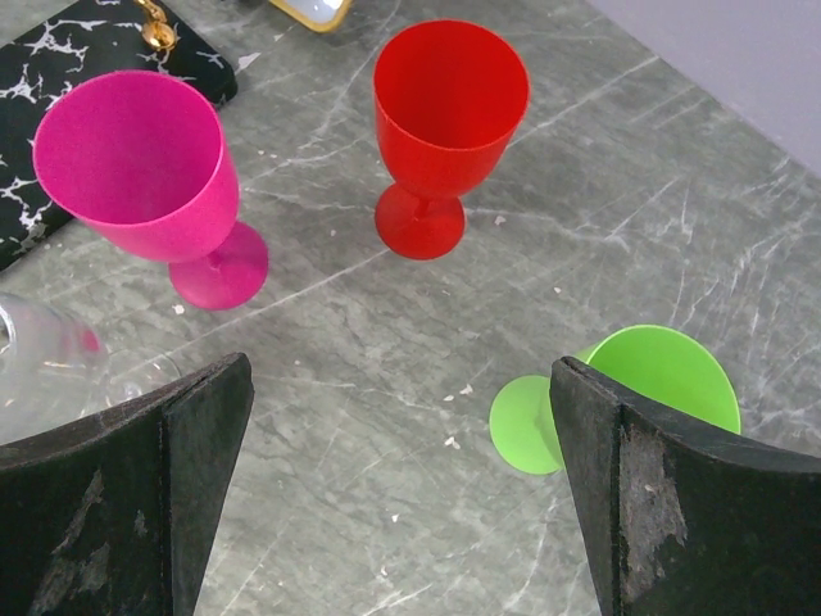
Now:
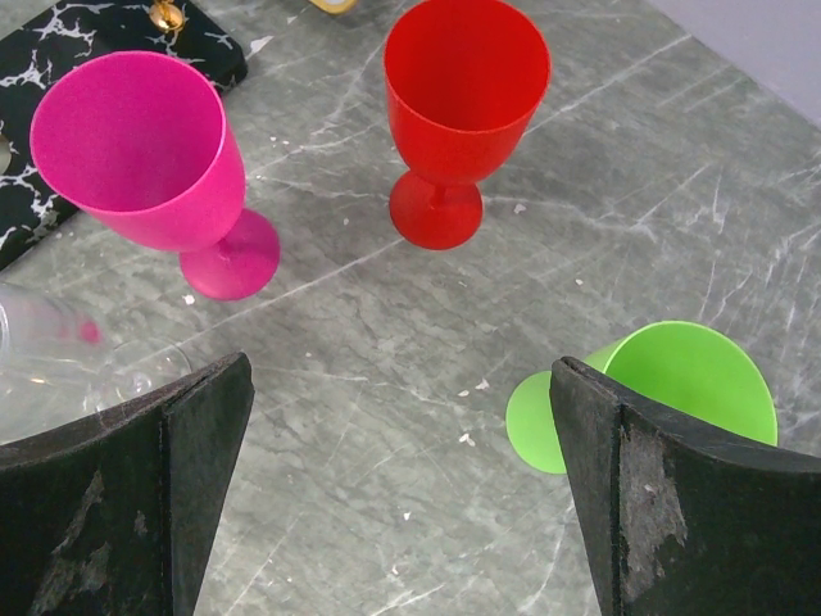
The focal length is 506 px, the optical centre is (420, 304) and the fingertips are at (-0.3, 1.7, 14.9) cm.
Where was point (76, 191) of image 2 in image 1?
[75, 205]
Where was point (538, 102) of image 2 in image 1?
[519, 121]
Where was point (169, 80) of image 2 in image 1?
[168, 99]
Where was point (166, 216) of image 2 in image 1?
[166, 228]
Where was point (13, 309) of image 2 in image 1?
[18, 318]
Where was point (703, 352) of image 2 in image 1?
[674, 355]
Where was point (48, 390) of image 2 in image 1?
[49, 400]
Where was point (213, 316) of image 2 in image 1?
[203, 325]
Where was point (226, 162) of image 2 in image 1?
[223, 177]
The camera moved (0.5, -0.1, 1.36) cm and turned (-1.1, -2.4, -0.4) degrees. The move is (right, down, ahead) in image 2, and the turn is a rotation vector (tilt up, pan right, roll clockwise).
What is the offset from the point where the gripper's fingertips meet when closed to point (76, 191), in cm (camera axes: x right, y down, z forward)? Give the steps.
In image 1: (75, 205)
Lens distortion: small
With the camera's turn undone = (75, 205) rotated by (1.1, 2.4, 0.4) degrees = (105, 195)
Disparity in x = 105 − 76 = 29 px
Pixels from centre = 105 − 420 = -315 px
Depth = (focal length × move right − pixels from centre × move ahead) / disparity = (506 × 0.5 − (-315) × 1.36) / 29 = (253 − (-428.4)) / 29 = 681.4 / 29 = 23.5 cm
Right of the camera ≈ -16.2 cm
Down from the camera ≈ -5.3 cm
From the fingertips = (right, down, depth) − fingertips = (-16.2, -5.3, 23.5) − (-0.3, 1.7, 14.9) = (-15.9, -7.0, 8.6) cm
Is that point where the fingertips would close? no
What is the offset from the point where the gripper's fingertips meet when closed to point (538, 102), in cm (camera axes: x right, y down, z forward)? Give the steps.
In image 1: (519, 121)
Lens distortion: small
With the camera's turn undone = (519, 121) rotated by (1.1, 2.4, 0.4) degrees = (543, 109)
Disparity in y = 109 − 102 = 7 px, too small to triangulate
Estimated depth ≈ 24.5 cm
Right of the camera = (x − centre x) × depth / focal length = (538 − 420) × 24.5 / 506 = 5.7 cm
Down from the camera = (y − centre y) × depth / focal length = (102 − 304) × 24.5 / 506 = -9.8 cm
From the fingertips = (right, down, depth) − fingertips = (5.7, -9.8, 24.5) − (-0.3, 1.7, 14.9) = (6.0, -11.5, 9.6) cm
Is that point where the fingertips would close? no
